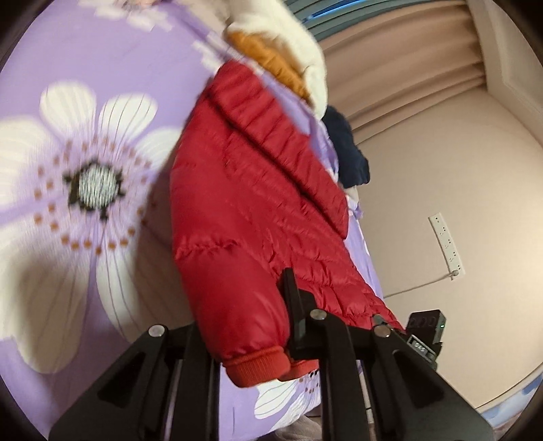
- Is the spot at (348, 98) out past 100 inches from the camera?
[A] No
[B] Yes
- A
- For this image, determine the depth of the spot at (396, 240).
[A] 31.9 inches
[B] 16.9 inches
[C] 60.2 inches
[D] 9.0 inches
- C
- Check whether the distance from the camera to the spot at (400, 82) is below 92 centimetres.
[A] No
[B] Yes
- A
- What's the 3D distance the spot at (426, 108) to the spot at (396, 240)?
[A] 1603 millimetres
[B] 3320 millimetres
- A
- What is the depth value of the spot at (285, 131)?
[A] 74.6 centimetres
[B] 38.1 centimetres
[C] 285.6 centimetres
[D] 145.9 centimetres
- B
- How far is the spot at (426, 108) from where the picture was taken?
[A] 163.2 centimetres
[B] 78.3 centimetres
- A
